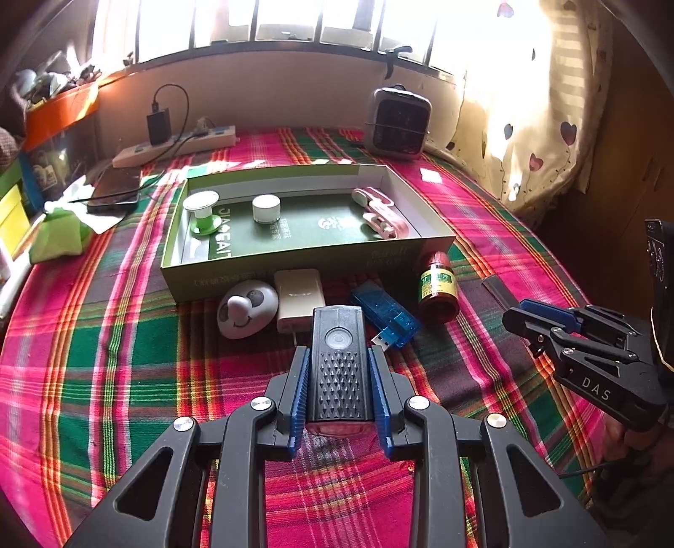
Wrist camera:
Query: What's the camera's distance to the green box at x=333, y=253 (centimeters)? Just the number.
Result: 18.5
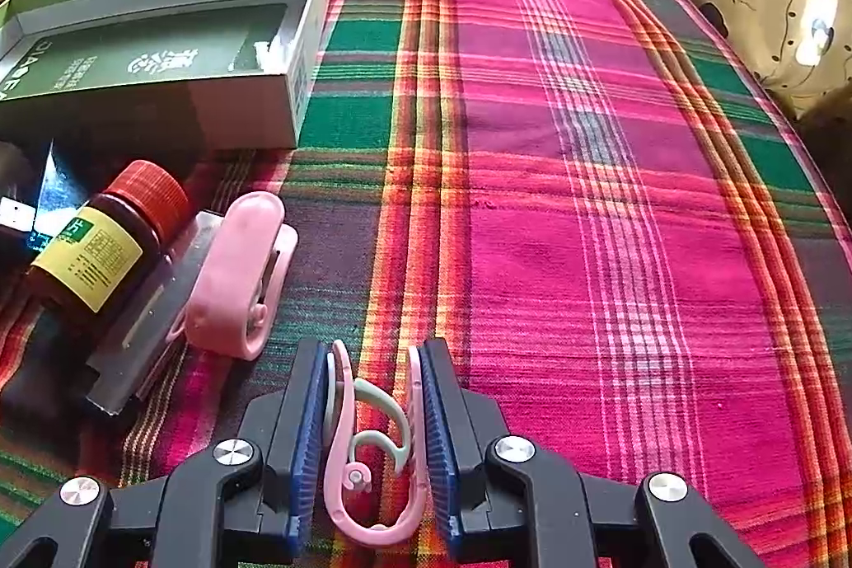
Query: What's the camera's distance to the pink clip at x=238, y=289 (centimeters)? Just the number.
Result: 13.1
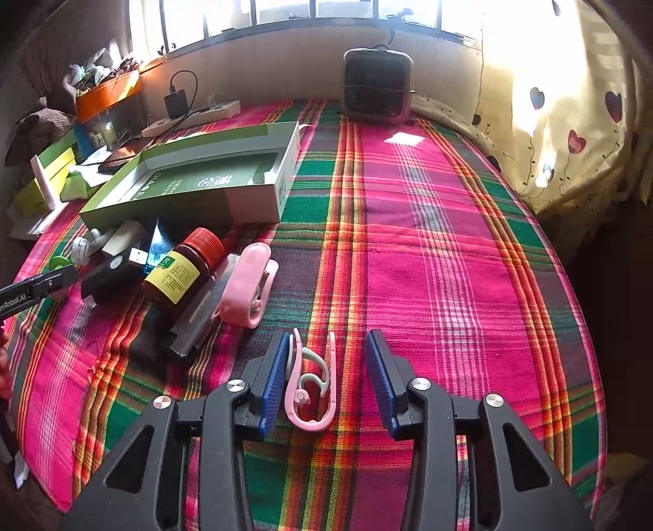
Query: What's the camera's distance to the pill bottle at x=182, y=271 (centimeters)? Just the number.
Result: 12.8
